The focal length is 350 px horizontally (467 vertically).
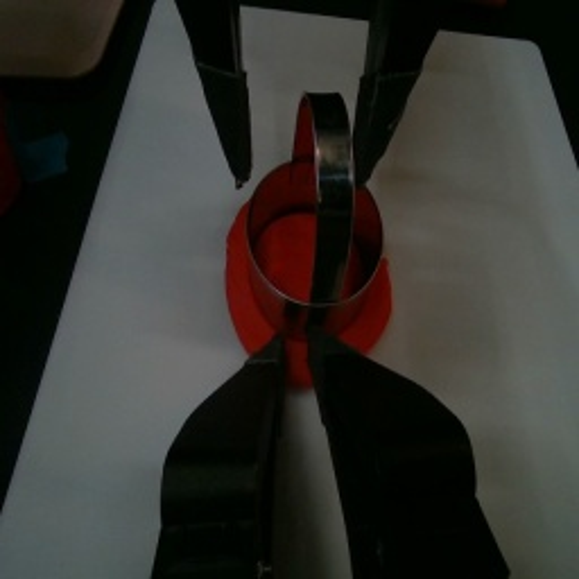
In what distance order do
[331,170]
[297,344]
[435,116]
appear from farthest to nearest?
[435,116] > [297,344] > [331,170]

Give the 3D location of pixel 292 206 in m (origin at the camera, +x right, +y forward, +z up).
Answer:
(0.001, 0.151, 0.026)

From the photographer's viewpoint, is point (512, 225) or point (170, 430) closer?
point (170, 430)

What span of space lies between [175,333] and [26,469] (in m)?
0.06

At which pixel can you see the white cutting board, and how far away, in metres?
(136, 340), 0.143 metres

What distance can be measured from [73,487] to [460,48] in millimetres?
263

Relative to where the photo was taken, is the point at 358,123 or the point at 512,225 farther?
the point at 512,225

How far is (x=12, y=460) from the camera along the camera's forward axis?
126mm

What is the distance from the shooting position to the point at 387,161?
183 millimetres

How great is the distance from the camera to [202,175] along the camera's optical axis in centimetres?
17.3

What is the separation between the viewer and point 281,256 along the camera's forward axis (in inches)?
5.65

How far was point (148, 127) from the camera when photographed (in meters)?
0.18

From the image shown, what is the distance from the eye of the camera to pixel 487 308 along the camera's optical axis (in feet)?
0.51

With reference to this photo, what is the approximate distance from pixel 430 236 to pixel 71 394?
16.2cm

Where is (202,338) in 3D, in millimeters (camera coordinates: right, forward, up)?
(-35, 141, -14)

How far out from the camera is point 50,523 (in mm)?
119

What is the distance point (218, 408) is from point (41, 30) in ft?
0.71

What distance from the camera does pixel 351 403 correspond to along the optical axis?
0.09m

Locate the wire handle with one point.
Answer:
(333,159)
